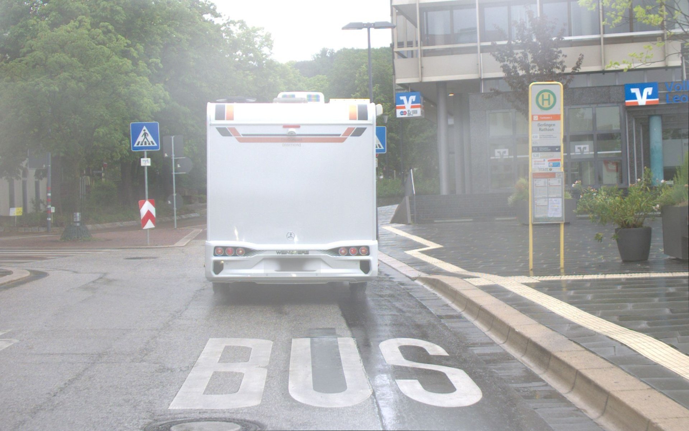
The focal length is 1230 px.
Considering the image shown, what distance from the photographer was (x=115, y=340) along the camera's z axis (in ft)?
41.2

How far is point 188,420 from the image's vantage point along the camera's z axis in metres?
8.31

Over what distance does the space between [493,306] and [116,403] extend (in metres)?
6.35

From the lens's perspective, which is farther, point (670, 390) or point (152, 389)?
point (152, 389)

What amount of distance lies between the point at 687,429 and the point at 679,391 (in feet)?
3.79

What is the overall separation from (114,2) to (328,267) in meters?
32.7

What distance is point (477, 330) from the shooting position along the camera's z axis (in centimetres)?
1346

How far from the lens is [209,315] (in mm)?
14934

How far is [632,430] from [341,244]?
27.1ft

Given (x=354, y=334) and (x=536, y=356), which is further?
(x=354, y=334)

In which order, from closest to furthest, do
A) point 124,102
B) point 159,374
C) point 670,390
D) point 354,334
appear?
point 670,390
point 159,374
point 354,334
point 124,102

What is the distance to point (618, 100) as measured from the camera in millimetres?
45958

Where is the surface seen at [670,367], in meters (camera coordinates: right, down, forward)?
(2.44, 1.16, 9.15)

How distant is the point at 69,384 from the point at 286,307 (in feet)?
19.8

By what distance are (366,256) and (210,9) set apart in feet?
150

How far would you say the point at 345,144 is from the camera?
1568 cm

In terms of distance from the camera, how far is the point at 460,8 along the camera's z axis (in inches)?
2073

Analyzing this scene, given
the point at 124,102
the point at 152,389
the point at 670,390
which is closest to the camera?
the point at 670,390

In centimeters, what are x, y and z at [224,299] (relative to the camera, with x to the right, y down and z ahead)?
(-160, 119, 1681)

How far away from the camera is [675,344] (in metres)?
10.2

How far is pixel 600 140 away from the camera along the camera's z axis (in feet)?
152

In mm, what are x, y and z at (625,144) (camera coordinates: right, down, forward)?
(10563, -2481, 45869)

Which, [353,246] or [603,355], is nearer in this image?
[603,355]
